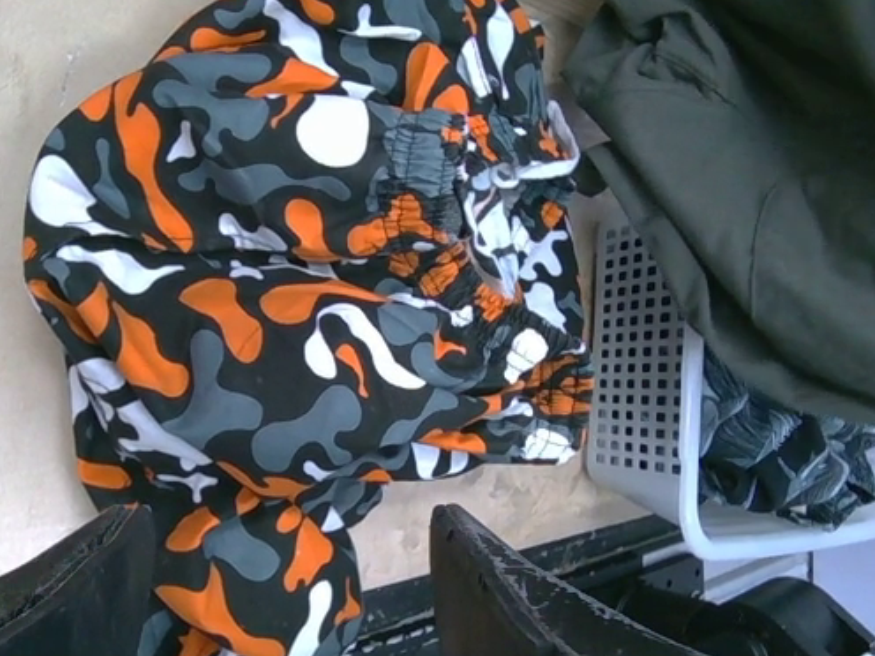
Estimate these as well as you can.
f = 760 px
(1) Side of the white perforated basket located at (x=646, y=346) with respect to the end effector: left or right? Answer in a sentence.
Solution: To reach the white perforated basket, the hand has to go right.
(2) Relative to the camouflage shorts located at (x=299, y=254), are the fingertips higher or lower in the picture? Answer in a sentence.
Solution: In the picture, the fingertips appear lower than the camouflage shorts located at (x=299, y=254).
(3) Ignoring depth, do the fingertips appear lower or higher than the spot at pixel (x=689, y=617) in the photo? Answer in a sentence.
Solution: In the photo, the fingertips appear higher than the spot at pixel (x=689, y=617).
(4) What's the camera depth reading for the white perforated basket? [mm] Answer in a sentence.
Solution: Seen from the camera, the white perforated basket lies at a depth of 483 mm.
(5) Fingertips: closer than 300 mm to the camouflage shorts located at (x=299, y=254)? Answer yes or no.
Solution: yes
